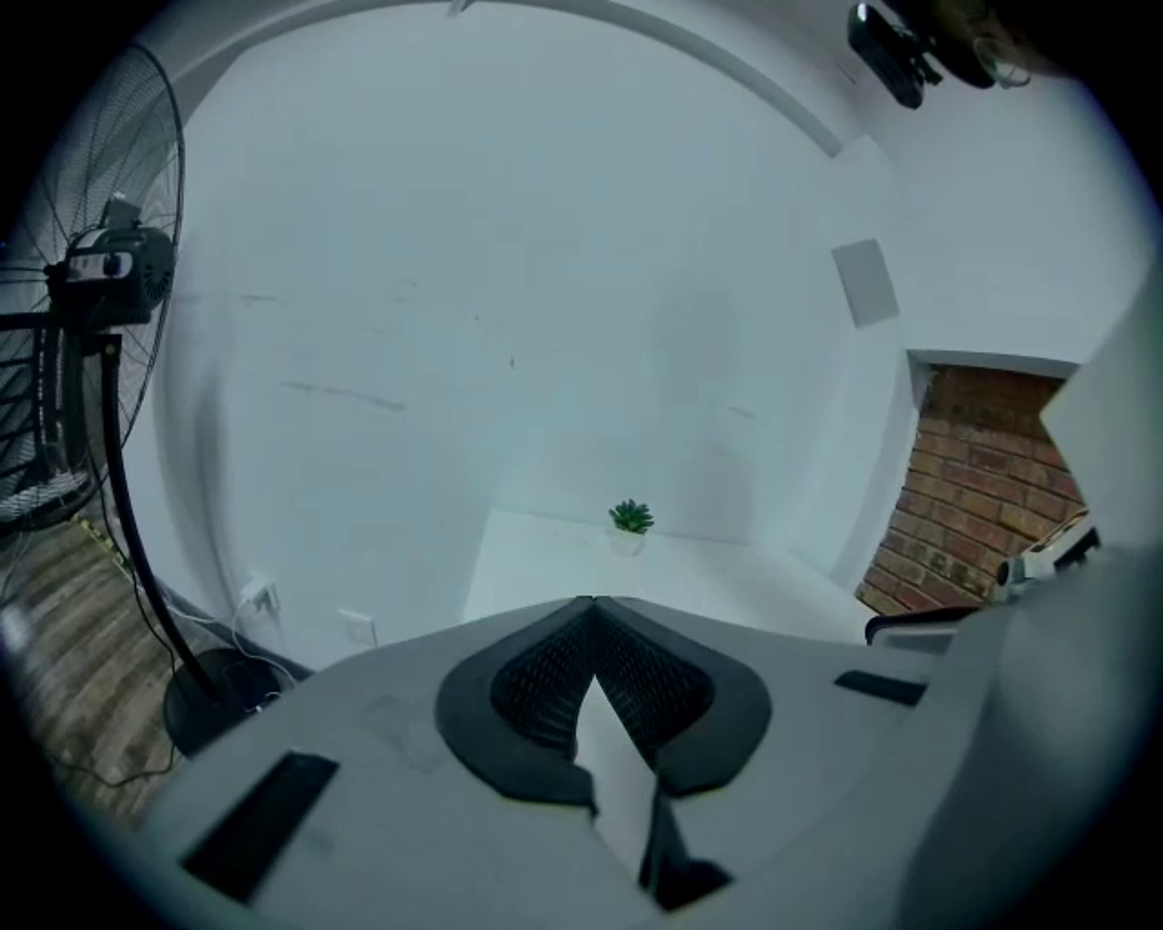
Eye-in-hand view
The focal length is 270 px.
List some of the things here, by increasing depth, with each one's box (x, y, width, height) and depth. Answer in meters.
1. green potted plant: [609, 500, 45, 56]; 0.424 m
2. white wall socket: [338, 608, 40, 40]; 0.453 m

